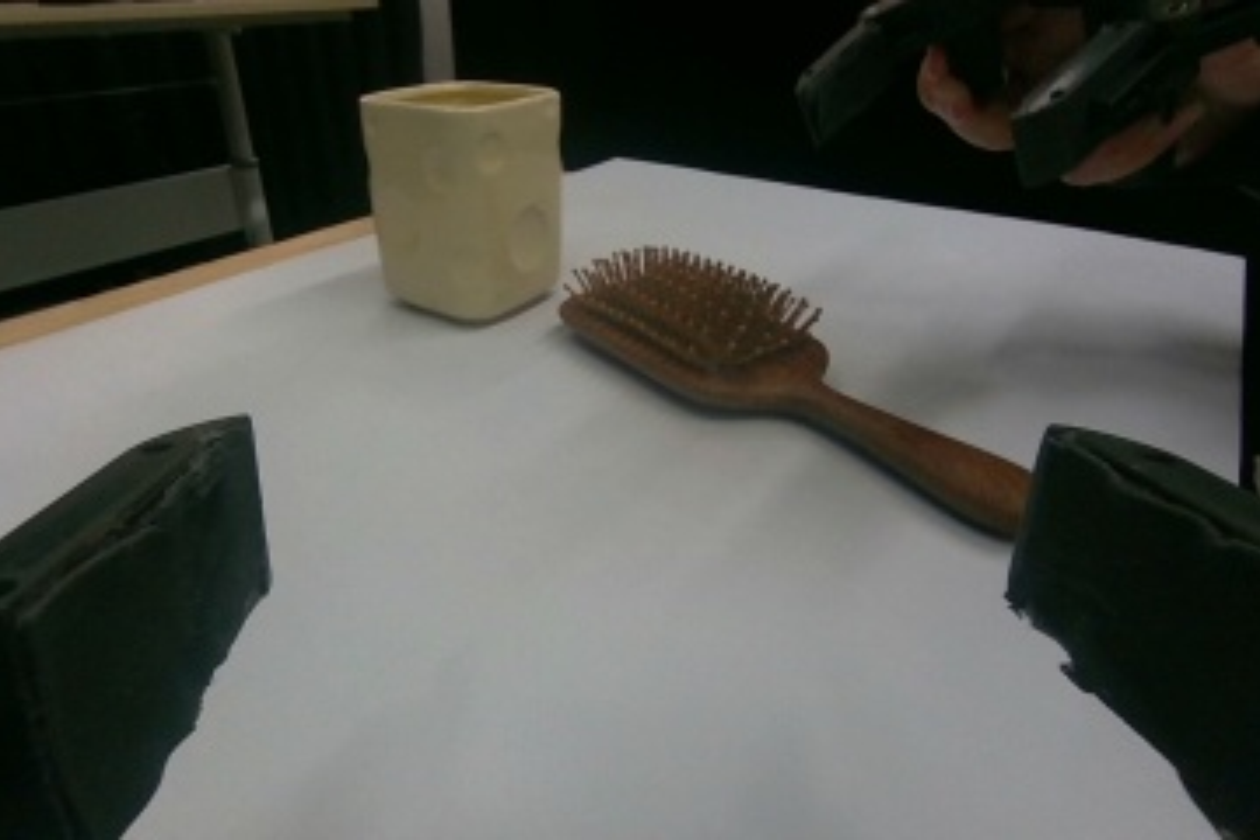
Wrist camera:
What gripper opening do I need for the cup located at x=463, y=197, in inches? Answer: 3.9 in.
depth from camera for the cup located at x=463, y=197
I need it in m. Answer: 0.366 m.
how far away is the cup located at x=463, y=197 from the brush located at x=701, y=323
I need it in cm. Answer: 12.9 cm.
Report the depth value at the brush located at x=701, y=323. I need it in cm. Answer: 34.5 cm.
